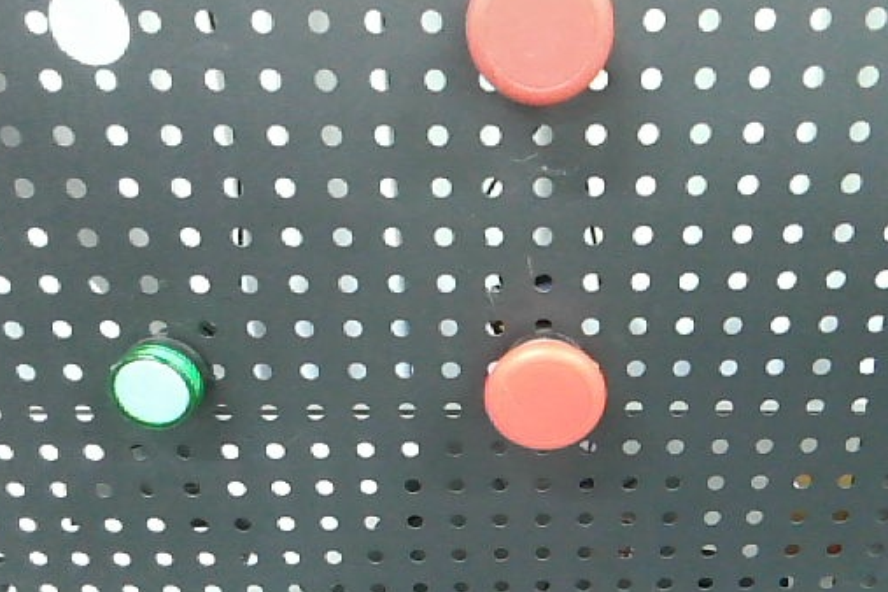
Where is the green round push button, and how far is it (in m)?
(155, 384), 0.281 m
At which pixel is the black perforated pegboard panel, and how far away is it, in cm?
(361, 412), 29.9 cm
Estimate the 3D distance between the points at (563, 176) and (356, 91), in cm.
6.6
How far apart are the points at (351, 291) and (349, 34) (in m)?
0.078
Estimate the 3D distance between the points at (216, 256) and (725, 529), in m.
0.204
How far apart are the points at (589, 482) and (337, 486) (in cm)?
9.1
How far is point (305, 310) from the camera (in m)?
0.282
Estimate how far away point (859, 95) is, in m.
0.257
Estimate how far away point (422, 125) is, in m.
0.257
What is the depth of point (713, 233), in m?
0.272
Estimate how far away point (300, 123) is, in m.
0.257
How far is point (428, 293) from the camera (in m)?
0.281
